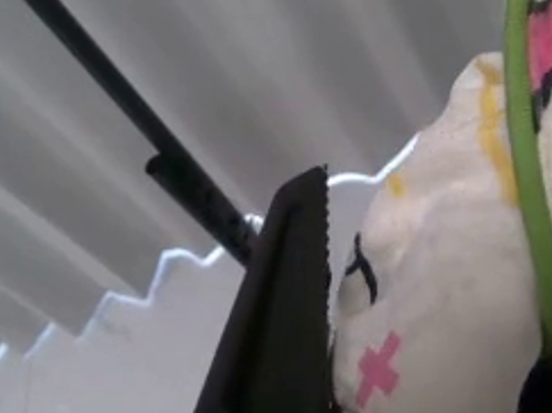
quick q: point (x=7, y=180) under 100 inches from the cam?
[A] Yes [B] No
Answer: A
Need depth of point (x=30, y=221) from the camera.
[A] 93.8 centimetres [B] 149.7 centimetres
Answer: B
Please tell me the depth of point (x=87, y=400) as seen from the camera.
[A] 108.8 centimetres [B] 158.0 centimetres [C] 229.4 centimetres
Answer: B
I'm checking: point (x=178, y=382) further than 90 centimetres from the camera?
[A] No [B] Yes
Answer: B
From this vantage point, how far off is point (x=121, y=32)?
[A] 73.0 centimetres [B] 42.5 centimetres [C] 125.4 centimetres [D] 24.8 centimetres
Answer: C
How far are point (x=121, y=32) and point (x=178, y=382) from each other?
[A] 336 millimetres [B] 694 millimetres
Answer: B
